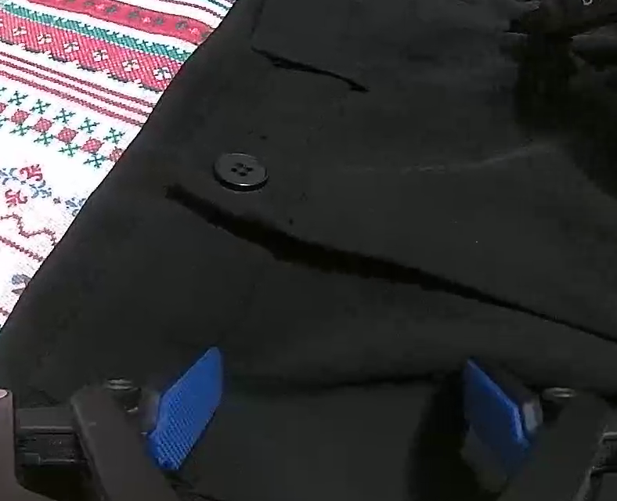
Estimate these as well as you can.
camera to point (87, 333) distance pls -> Around 151 millimeters.
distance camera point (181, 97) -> Around 207 millimeters.
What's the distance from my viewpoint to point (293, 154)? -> Depth: 194 millimeters.
